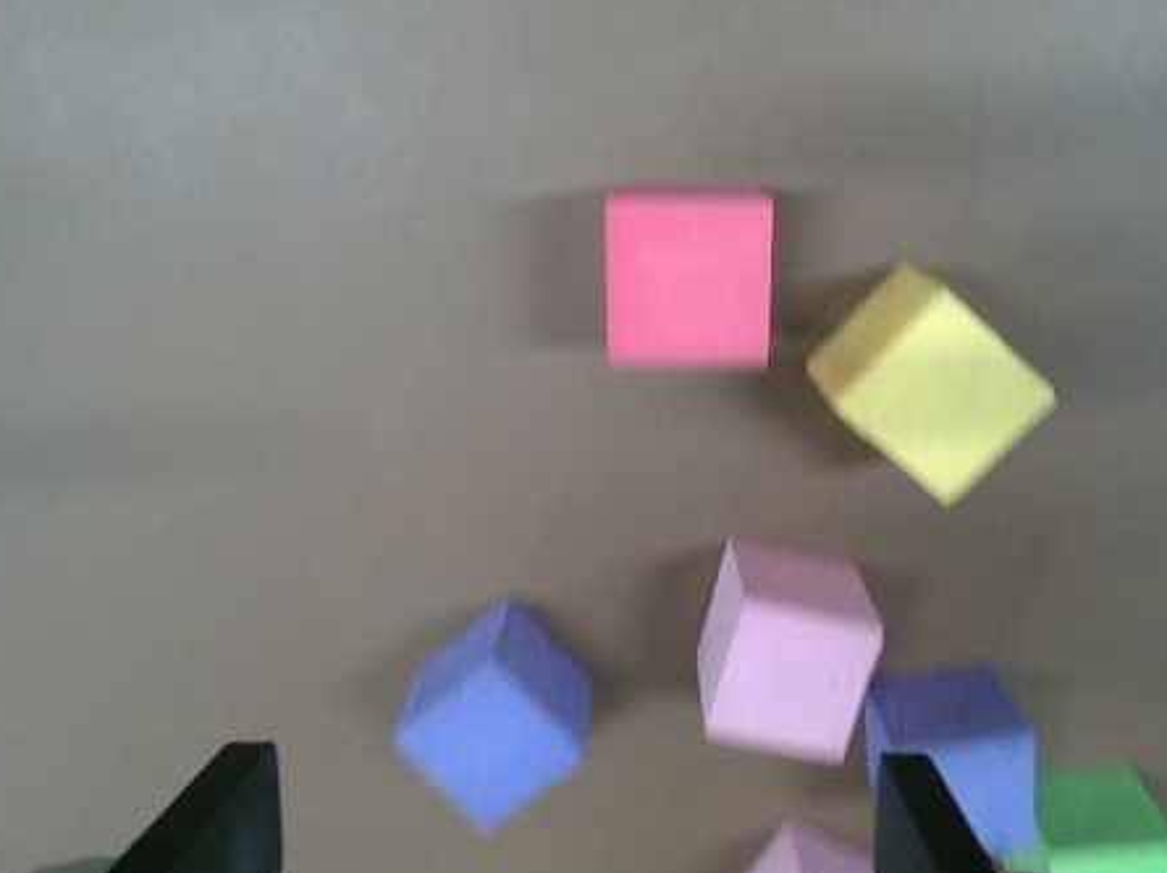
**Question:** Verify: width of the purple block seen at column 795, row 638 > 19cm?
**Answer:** No.

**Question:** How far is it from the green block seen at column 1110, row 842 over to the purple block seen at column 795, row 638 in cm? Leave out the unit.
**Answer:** 18.9

